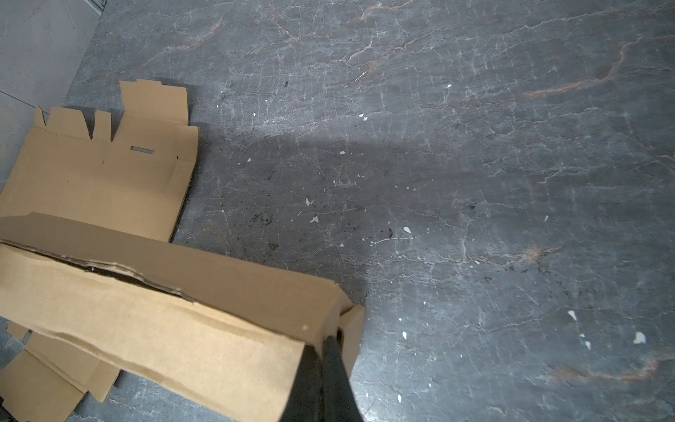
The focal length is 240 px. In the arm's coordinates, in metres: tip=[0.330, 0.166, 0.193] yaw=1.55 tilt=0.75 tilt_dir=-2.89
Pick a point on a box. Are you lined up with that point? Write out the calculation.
Box: at (164, 321)
Going straight down, the gripper lands at: (360, 301)
Offset right in the picture ≈ -0.089 m
Offset up in the picture ≈ 0.005 m (measured parallel to the ground, though from here the point appears below the landing spot)
Picture right, in the arm's axes = (cos(yaw), sin(yaw)) = (cos(1.55), sin(1.55)) = (0.021, 1.000)
Picture up, in the arm's axes = (-sin(yaw), cos(yaw)) = (-1.000, 0.021)
Move = offset right × picture right + offset up × picture up = -0.089 × (0.021, 1.000) + 0.005 × (-1.000, 0.021) = (-0.007, -0.089) m
Target = tip + move = (0.330, 0.166) + (-0.007, -0.089) = (0.323, 0.077) m
Distance to move = √((-0.007)² + (-0.089)²) = 0.089 m
Lined up (within 0.02 m)? 0.089 ≥ 0.02, so no
